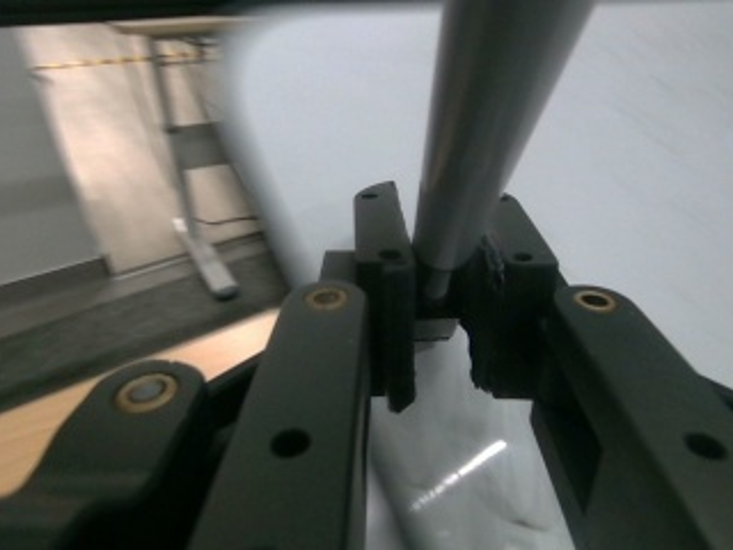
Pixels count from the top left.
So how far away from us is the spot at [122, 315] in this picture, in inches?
52.8 in

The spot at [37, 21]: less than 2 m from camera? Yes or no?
yes

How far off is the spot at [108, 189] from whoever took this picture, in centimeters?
191.4 cm

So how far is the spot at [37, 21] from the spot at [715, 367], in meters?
0.880 m

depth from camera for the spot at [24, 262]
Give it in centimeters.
131.5 cm

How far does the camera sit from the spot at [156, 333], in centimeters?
128.9 cm

